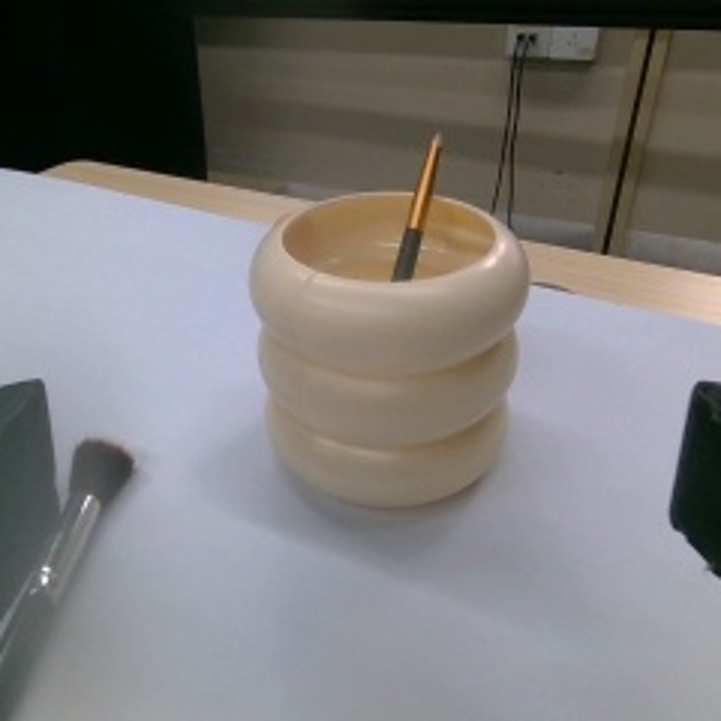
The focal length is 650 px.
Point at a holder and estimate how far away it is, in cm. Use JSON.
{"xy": [392, 346], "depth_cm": 20.9}
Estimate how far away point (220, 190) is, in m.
0.626
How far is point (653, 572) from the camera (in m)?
0.228
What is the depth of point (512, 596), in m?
0.224
